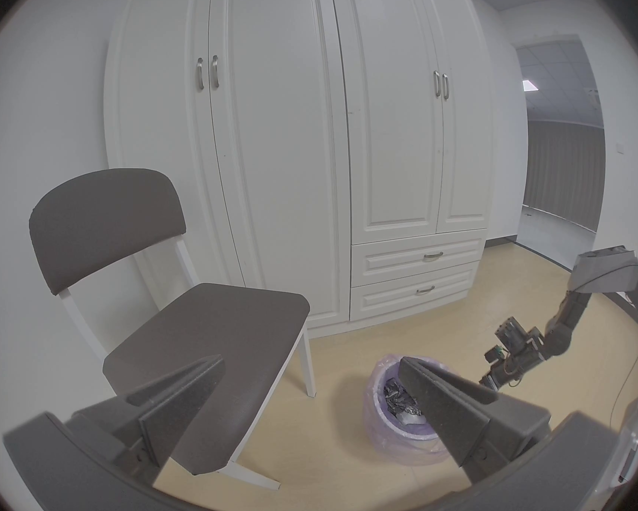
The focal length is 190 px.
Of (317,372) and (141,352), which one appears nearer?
(141,352)

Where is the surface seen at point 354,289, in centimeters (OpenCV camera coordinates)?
(14.6, 13.9, 78.0)

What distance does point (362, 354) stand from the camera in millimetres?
754

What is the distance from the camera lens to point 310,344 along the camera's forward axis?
83.3 cm

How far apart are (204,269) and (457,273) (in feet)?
3.846

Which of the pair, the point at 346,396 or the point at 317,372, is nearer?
the point at 346,396

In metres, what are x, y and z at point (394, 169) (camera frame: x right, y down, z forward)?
(0.263, -0.301, 0.621)

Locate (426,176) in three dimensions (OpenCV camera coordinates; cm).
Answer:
(40.9, -30.2, 65.6)

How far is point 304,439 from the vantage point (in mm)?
448

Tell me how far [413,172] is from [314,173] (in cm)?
37.0

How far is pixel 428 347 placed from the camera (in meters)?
0.746

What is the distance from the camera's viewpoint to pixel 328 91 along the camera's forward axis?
0.483m

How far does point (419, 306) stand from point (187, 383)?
105.8 centimetres

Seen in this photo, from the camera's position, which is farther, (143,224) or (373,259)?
(373,259)

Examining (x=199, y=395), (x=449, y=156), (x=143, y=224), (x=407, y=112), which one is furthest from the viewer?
(x=449, y=156)

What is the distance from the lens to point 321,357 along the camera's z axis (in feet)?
2.483

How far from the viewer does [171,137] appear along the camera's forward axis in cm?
43.0

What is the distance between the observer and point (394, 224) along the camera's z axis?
0.705 meters

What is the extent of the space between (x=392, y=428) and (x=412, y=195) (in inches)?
28.40

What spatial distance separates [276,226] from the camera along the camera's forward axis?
614 mm

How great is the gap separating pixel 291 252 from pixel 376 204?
342 mm

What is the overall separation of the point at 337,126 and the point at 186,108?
0.458 metres

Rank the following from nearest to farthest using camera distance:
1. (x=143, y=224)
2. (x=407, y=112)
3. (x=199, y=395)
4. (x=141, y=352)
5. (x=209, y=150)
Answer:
(x=199, y=395) → (x=141, y=352) → (x=143, y=224) → (x=209, y=150) → (x=407, y=112)
